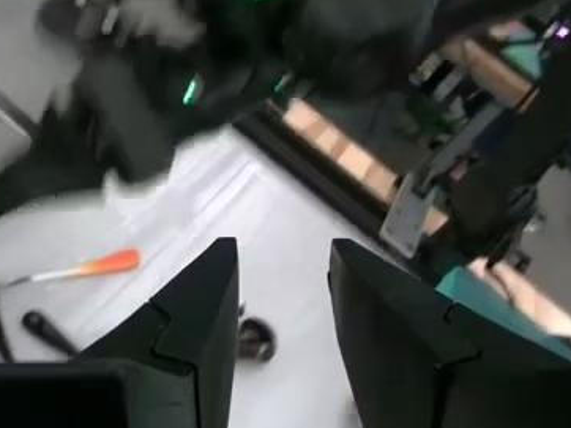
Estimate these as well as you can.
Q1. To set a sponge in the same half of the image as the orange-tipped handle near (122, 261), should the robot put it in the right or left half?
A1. left

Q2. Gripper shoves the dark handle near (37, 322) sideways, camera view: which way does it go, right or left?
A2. left

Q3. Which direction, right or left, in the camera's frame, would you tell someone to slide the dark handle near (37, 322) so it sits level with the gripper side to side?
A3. right

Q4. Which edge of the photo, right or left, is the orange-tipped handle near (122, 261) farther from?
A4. right

